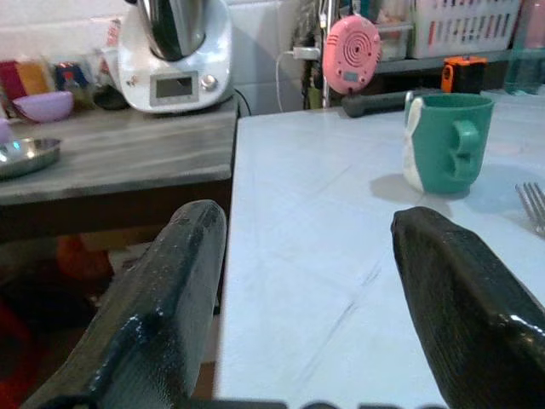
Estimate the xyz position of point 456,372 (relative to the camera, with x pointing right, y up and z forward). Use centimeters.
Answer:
(3.6, -3.4, 6.7)

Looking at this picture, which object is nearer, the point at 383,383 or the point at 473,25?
the point at 383,383

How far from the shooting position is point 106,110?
103.9cm

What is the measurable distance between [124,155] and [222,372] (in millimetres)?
507

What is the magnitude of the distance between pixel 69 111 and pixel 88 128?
0.200 meters

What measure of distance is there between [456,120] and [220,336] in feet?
0.891

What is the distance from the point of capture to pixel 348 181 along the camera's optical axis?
427mm

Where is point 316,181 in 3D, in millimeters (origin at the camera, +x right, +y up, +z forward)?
(56, 22, 437)

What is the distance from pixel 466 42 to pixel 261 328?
0.831m

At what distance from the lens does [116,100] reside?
101.7cm

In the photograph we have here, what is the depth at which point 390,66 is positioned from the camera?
796 mm

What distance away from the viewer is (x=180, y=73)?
2.818 ft

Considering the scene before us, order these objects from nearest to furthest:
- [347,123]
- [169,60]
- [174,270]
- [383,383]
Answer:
1. [174,270]
2. [383,383]
3. [347,123]
4. [169,60]

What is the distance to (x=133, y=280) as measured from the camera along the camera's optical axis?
6.4 cm

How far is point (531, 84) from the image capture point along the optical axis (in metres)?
0.746

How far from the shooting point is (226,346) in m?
0.218

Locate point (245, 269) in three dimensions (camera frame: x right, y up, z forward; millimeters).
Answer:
(-22, -58, 288)

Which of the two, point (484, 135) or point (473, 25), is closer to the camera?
point (484, 135)

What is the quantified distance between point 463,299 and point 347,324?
17.2 cm

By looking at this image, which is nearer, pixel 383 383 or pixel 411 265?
pixel 411 265

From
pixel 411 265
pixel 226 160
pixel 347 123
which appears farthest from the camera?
pixel 347 123

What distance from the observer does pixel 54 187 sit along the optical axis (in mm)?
509

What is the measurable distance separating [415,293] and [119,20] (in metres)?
1.222
